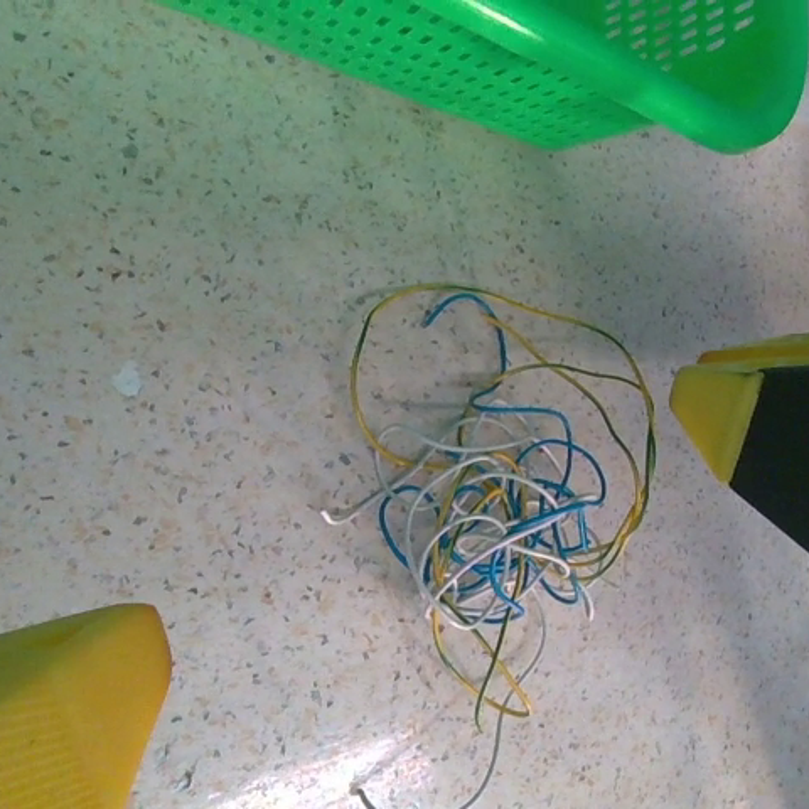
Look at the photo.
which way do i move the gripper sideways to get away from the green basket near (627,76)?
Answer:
left
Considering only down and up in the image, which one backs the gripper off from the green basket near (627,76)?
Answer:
down
